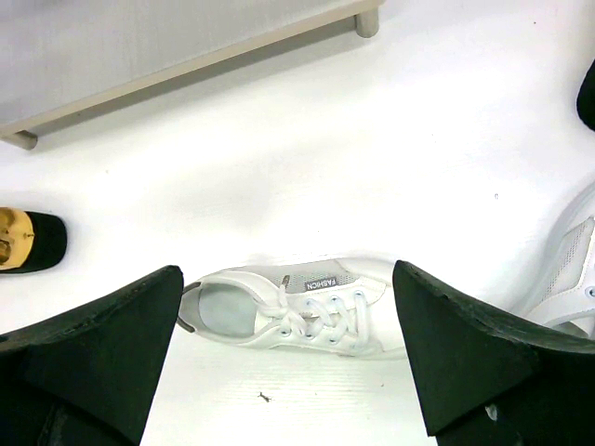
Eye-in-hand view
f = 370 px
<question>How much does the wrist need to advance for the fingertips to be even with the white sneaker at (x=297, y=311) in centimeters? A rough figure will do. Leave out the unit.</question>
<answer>5</answer>
